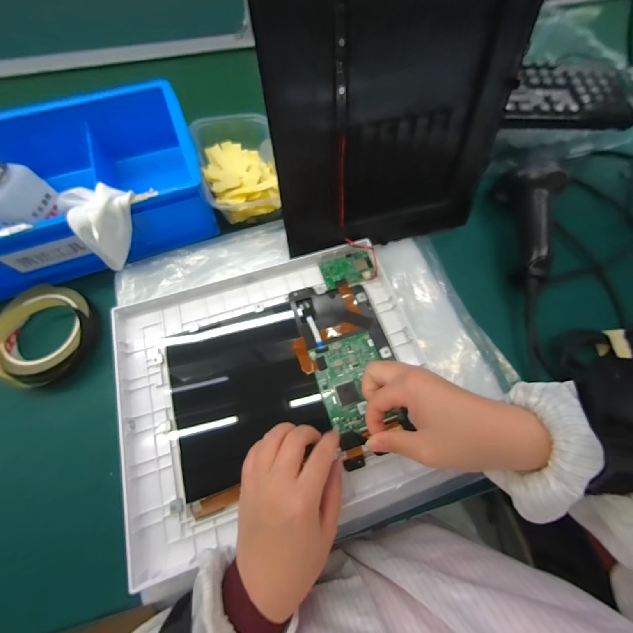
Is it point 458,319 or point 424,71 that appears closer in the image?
point 424,71

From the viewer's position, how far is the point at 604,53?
420 mm

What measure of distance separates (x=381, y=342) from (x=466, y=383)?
0.315ft

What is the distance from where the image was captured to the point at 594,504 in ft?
0.586

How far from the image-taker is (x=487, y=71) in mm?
251

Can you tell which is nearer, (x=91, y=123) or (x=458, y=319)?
(x=458, y=319)

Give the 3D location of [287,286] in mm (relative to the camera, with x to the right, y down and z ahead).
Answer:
(-35, -36, 327)

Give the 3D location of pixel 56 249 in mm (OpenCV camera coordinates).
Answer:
(-285, -74, 299)

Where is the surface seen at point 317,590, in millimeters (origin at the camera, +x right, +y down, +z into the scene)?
(1, 217, 216)

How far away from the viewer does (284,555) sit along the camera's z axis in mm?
178

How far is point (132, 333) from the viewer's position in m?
0.306

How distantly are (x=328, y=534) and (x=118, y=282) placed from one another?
0.336 m

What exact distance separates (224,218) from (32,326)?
0.259 meters

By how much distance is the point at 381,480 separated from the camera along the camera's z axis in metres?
0.250

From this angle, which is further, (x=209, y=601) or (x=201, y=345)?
(x=201, y=345)

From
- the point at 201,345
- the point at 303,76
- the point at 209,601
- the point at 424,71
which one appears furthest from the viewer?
the point at 201,345

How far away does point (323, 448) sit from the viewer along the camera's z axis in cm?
21.3

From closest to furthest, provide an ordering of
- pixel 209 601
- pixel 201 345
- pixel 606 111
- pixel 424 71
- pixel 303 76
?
pixel 209 601 < pixel 303 76 < pixel 424 71 < pixel 606 111 < pixel 201 345

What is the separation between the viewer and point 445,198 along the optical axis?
32.8 cm

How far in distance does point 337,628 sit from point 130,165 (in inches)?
22.26

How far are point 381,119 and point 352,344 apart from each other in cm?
21.8

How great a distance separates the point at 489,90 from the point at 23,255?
0.505 m

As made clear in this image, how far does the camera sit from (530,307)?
0.318 meters
